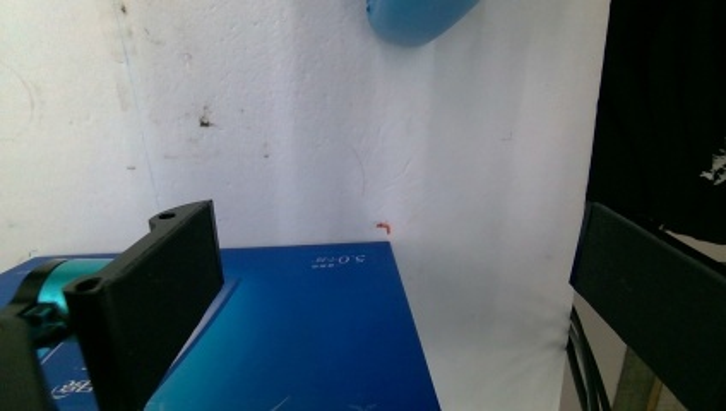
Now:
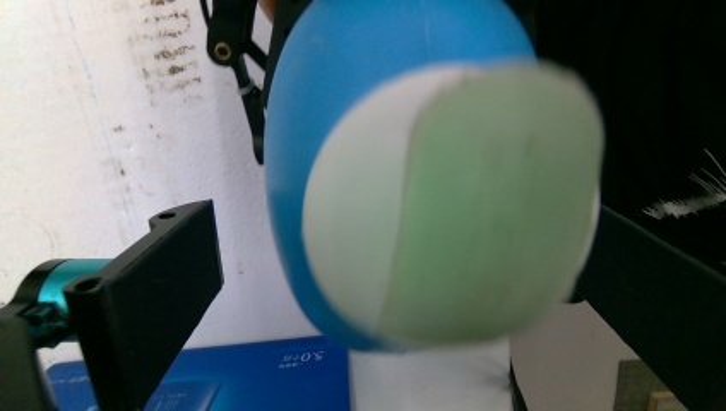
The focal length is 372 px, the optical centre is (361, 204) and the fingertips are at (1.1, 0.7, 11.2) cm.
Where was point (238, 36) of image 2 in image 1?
out of view
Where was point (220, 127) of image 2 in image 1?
out of view
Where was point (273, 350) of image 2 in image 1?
[302, 252]
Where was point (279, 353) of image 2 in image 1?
[311, 255]
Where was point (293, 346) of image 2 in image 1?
[327, 250]
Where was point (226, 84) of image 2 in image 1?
out of view
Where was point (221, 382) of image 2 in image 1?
[241, 277]
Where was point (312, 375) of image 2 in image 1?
[354, 275]
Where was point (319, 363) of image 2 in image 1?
[360, 265]
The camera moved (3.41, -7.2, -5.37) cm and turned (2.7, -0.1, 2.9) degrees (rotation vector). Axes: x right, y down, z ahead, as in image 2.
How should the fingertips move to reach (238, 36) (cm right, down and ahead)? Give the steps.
Match in image 1: out of view, so can't triangulate
Depth by eye: about 12.5 cm
Right of the camera = (x - centre x) * depth / focal length = (238 - 361) * 12.5 / 372 = -4.1 cm
Down from the camera = (y - centre y) * depth / focal length = (36 - 204) * 12.5 / 372 = -5.6 cm
Offset = (right, down, depth) - fingertips = (-4.1, -5.6, 12.5) - (1.1, 0.7, 11.2) = (-5.2, -6.3, 1.3) cm
Between the fingers? no
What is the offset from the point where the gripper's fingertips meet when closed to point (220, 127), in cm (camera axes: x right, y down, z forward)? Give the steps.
Match in image 1: out of view, so can't triangulate
Depth by eye: about 27.3 cm
Right of the camera = (x - centre x) * depth / focal length = (220 - 361) * 27.3 / 372 = -10.3 cm
Down from the camera = (y - centre y) * depth / focal length = (127 - 204) * 27.3 / 372 = -5.7 cm
Offset = (right, down, depth) - fingertips = (-10.3, -5.7, 27.3) - (1.1, 0.7, 11.2) = (-11.4, -6.4, 16.1) cm
Between the fingers? no
